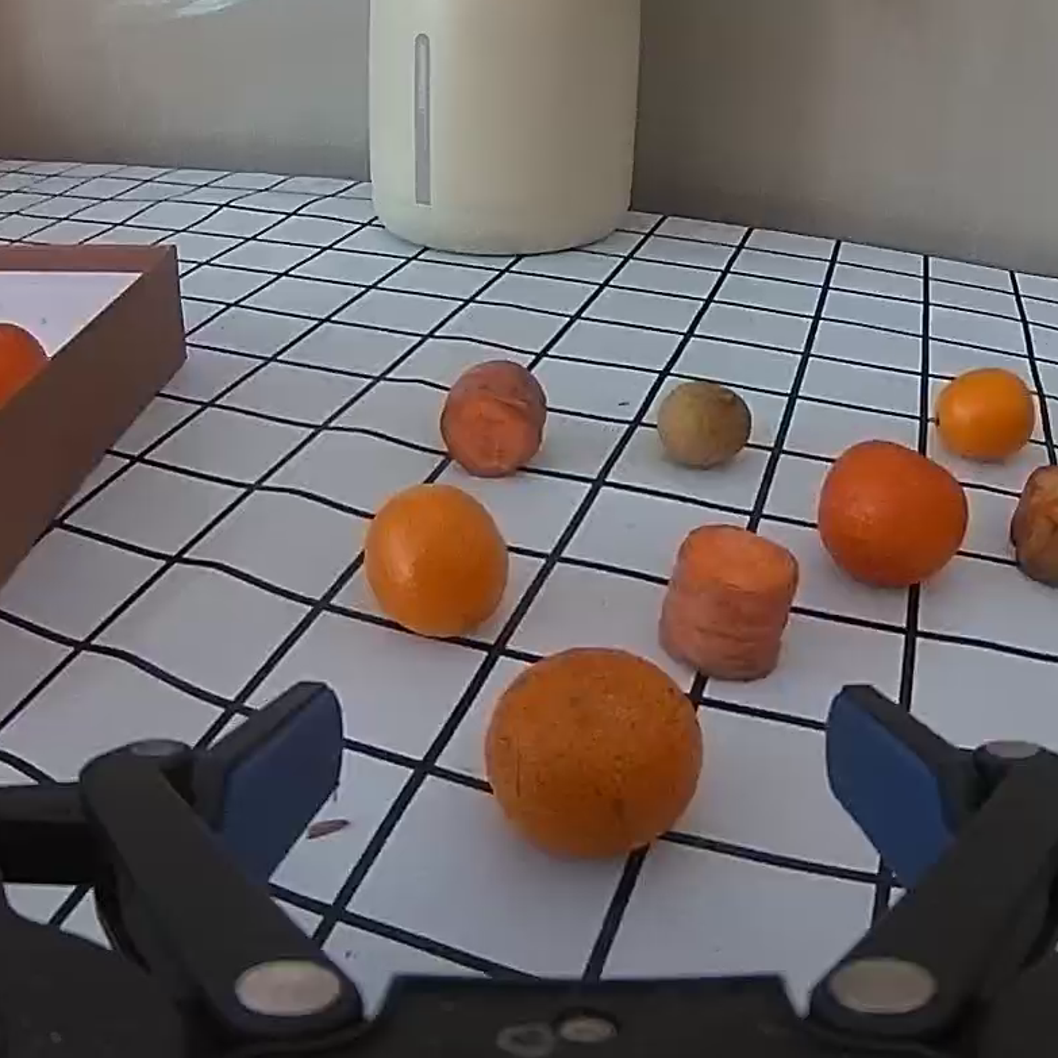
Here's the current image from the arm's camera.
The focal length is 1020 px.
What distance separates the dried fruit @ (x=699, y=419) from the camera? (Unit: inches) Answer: 11.6 inches
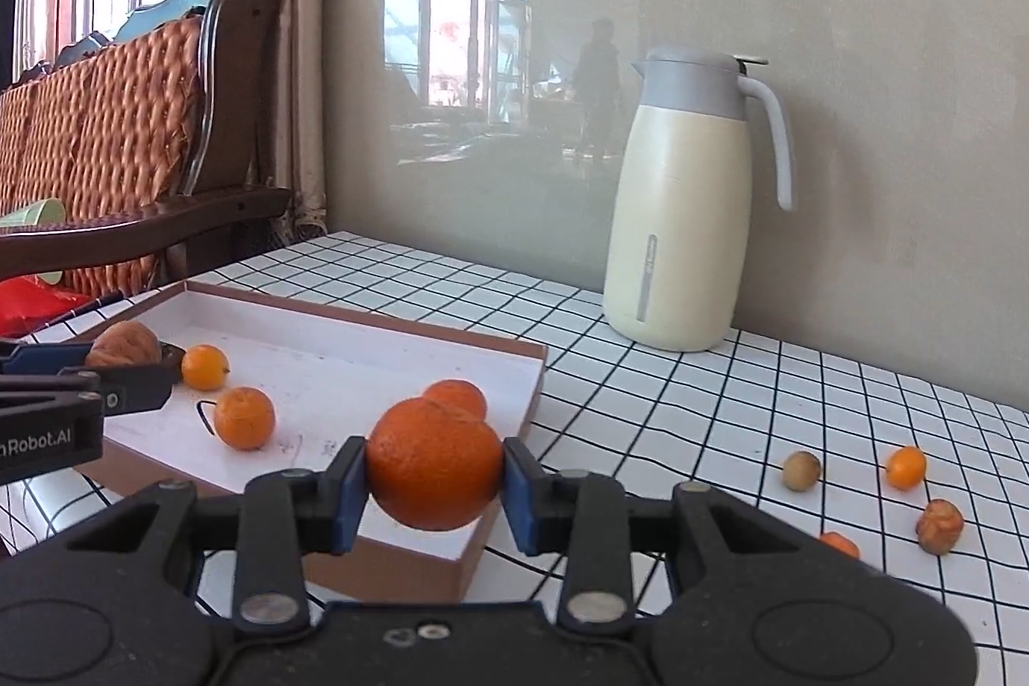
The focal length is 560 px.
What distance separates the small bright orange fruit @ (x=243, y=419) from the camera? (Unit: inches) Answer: 12.6 inches
